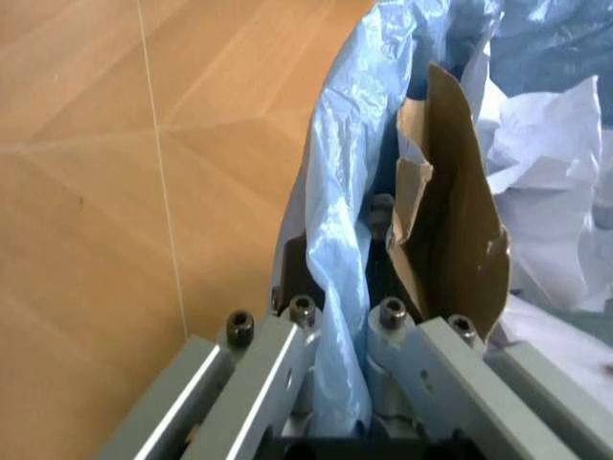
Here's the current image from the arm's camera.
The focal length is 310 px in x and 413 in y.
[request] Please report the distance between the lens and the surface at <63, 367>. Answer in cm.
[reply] 37.0
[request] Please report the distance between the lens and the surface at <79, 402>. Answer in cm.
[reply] 35.6
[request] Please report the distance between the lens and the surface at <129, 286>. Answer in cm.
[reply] 42.7
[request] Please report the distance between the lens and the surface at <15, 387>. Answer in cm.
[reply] 35.4
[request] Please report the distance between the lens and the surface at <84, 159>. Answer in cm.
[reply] 50.4
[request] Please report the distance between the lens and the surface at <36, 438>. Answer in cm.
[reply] 33.8
